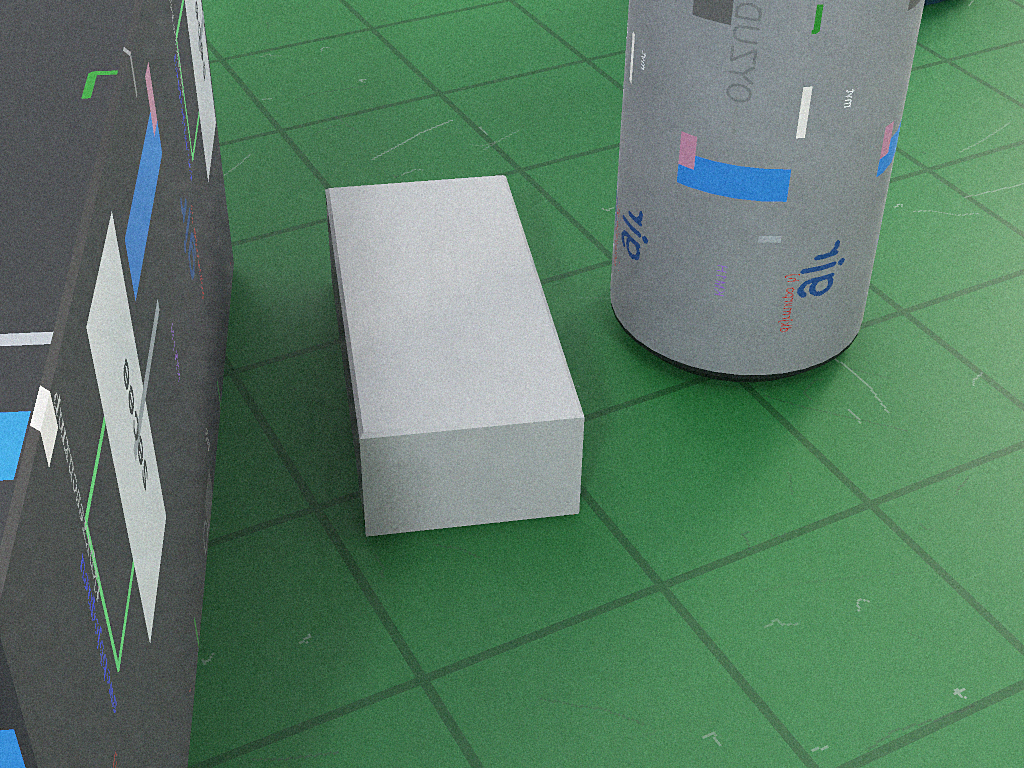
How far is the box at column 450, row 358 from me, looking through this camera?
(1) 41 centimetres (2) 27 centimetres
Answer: 2
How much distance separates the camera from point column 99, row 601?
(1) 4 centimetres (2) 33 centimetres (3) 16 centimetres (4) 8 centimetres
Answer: 3
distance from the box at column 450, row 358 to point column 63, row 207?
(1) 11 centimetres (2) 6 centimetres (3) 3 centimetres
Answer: 1
